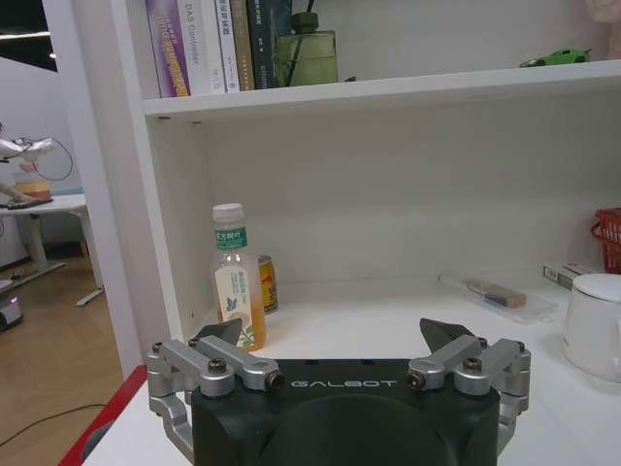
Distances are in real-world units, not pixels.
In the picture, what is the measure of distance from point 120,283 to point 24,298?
2878 millimetres

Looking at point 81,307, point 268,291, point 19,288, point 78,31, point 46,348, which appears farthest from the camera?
point 19,288

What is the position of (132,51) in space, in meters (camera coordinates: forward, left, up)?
(0.462, 0.222, 0.227)

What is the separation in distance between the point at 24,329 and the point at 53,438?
128.4 centimetres

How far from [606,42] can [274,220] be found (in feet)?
2.170

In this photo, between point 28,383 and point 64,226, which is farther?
point 64,226

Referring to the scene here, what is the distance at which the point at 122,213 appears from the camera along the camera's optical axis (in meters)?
0.761

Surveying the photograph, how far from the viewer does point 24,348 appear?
2.180 metres

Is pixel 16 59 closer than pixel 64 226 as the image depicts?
No

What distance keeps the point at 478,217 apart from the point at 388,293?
0.235 m

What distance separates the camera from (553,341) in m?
0.501

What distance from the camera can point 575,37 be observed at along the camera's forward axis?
0.656 metres

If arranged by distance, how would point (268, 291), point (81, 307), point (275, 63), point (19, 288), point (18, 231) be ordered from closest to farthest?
point (275, 63)
point (268, 291)
point (81, 307)
point (19, 288)
point (18, 231)

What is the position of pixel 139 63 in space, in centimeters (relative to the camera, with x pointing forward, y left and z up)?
(47.7, 22.0, 22.0)

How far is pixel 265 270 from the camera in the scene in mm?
627

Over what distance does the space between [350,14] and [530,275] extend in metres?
0.582

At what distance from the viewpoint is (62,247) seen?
158.59 inches

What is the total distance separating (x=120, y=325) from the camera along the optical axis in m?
0.818

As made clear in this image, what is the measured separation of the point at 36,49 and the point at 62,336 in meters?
3.793

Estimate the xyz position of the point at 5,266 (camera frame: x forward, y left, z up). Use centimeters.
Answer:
(363.4, 296.9, -27.5)

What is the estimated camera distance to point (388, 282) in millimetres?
741

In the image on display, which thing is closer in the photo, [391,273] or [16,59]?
[391,273]

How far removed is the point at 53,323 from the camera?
8.084ft
